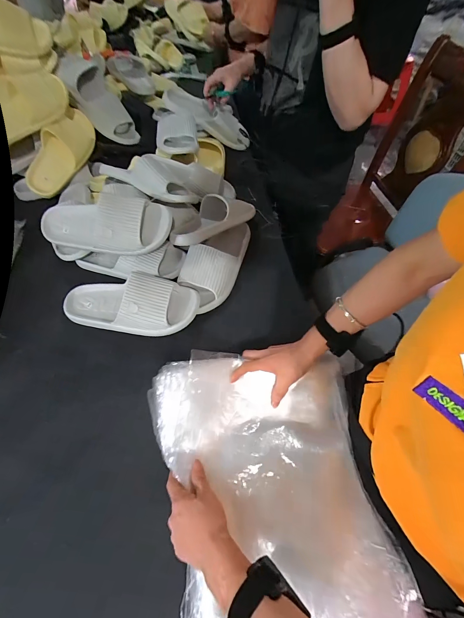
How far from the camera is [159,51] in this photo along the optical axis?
1657 mm

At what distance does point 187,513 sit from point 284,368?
0.763ft

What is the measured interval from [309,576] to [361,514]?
3.79 inches

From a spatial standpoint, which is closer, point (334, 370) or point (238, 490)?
point (238, 490)

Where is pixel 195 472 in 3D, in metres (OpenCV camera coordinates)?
(-0.053, 0.235, 0.400)

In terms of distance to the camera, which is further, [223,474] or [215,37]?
[215,37]

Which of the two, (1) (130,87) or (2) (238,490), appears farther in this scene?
(1) (130,87)

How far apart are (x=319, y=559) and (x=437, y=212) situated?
3.618ft

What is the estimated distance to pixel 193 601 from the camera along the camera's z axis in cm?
32.6

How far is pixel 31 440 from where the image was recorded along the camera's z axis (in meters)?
0.498

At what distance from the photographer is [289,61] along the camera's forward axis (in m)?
0.672

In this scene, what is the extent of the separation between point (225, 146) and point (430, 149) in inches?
30.11

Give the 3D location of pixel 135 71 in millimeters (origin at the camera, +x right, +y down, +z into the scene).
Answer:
(-379, -929, 1085)

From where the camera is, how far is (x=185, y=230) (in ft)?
2.116

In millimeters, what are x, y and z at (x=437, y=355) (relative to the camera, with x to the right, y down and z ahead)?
(137, 31, 185)

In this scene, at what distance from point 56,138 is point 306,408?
3.111ft

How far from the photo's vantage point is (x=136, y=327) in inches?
21.90

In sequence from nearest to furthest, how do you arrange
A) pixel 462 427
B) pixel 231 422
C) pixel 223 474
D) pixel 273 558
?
pixel 462 427 < pixel 273 558 < pixel 223 474 < pixel 231 422

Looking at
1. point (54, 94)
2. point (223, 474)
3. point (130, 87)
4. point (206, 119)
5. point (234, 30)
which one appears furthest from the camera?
point (234, 30)

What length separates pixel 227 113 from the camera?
965 millimetres

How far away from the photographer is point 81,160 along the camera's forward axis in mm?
842

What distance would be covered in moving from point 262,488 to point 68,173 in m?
0.963

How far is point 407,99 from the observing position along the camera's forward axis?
1071mm
